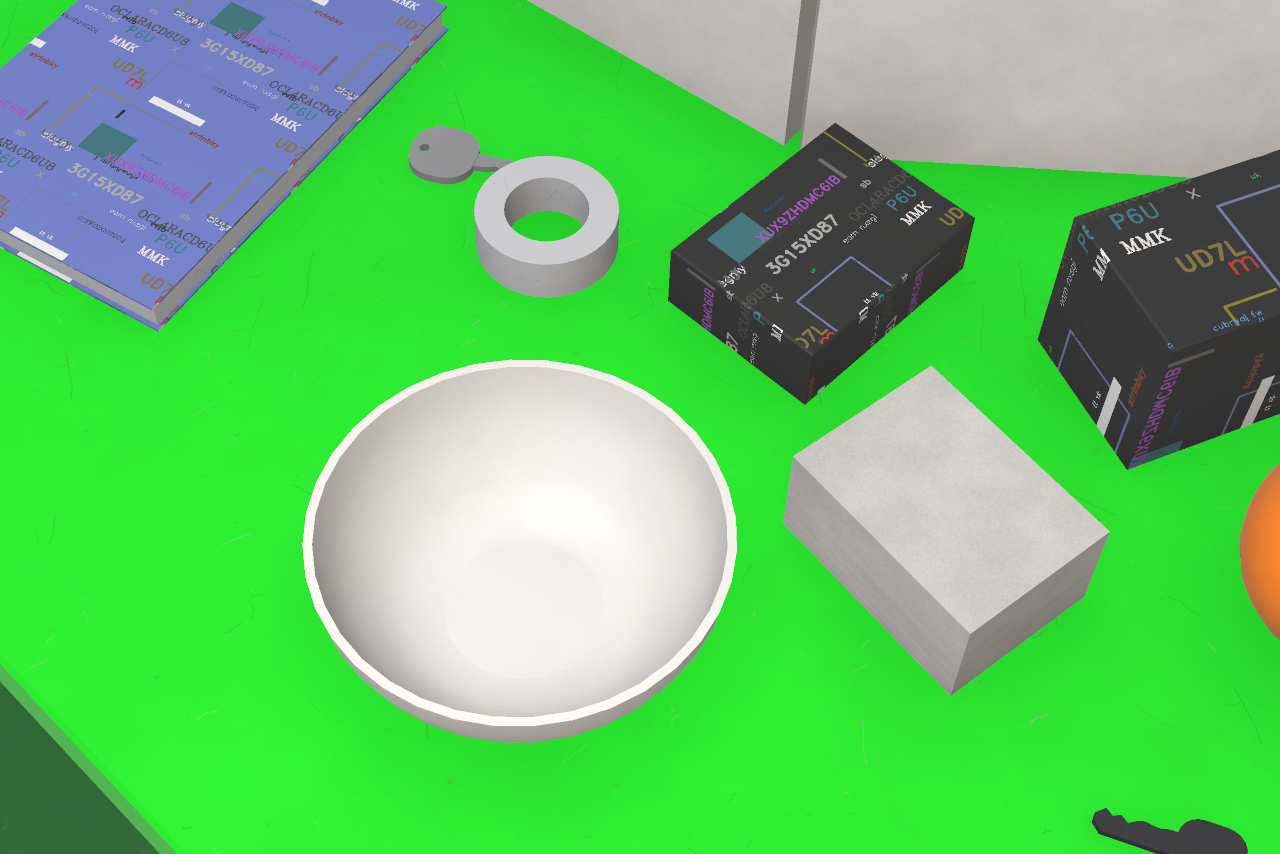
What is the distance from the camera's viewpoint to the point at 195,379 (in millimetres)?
725

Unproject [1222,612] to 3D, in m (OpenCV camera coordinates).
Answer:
(0.197, 0.063, 0.678)

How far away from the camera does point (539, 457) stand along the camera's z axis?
686 mm

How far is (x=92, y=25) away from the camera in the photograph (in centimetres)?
81.0

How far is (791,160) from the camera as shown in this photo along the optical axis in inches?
29.65

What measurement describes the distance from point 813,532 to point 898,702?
0.212ft

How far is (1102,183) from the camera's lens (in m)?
0.791

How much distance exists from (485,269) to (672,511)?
14.3 centimetres

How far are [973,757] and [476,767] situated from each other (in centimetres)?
16.0

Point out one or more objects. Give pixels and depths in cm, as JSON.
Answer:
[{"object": "bowl", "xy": [520, 549], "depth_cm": 68.1}, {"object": "block", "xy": [942, 528], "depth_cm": 64.6}]

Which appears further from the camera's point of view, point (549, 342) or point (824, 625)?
point (549, 342)

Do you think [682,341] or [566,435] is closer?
[566,435]

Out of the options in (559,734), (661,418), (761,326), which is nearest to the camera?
(559,734)

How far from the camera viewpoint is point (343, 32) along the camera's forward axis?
0.811 m

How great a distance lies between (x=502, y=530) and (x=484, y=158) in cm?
17.5

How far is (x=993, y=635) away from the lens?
0.641 metres

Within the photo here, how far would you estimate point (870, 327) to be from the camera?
72.6 centimetres

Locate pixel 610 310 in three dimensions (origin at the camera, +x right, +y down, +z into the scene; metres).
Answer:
(-0.011, -0.044, 0.748)
